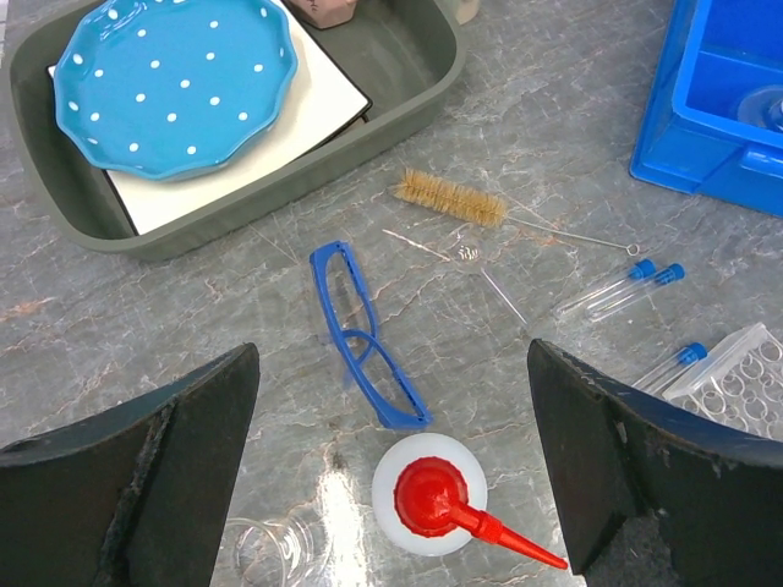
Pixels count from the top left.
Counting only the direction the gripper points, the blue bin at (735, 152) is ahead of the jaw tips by 21 centimeters.
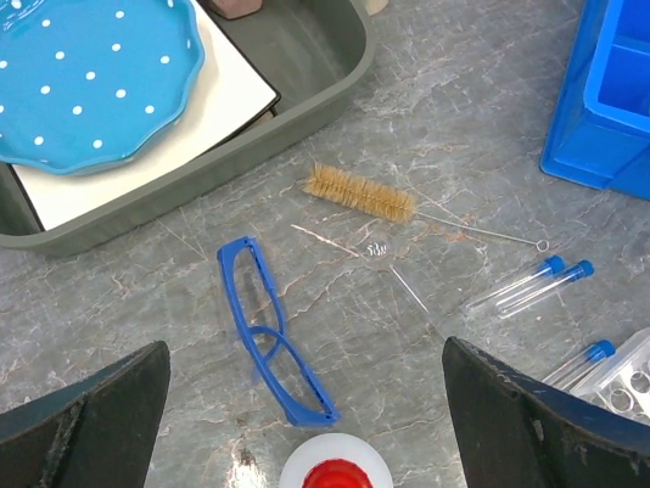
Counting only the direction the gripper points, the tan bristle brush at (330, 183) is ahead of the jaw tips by 23 centimeters.
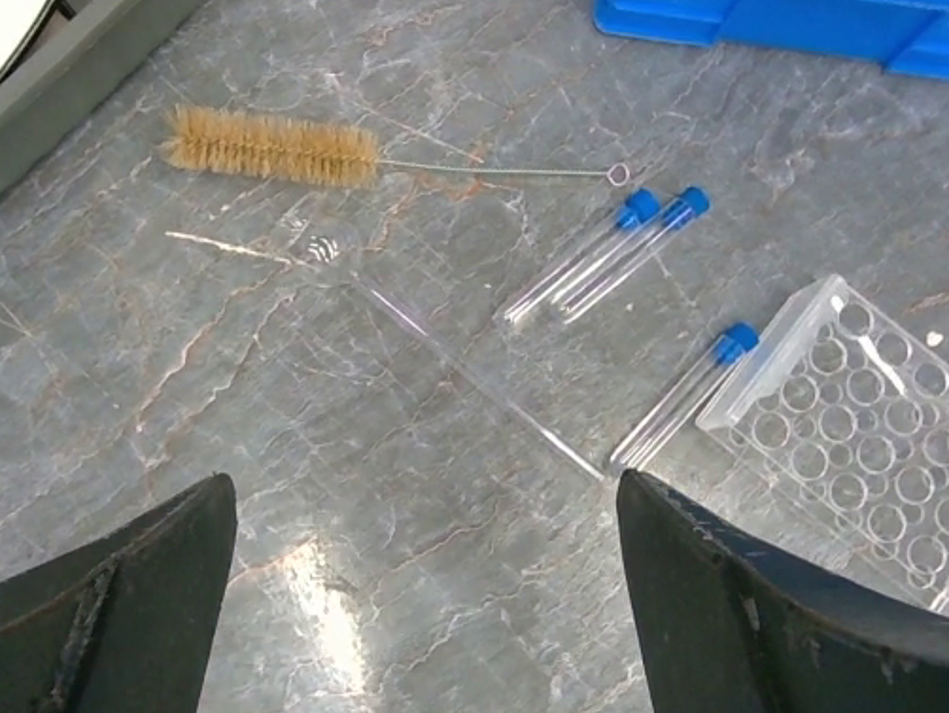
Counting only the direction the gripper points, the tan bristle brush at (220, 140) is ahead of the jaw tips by 20 centimeters.
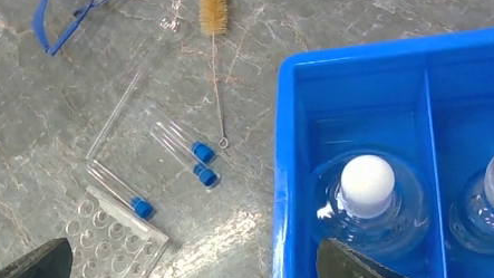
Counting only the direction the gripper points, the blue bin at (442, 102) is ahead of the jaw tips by 17 centimeters.
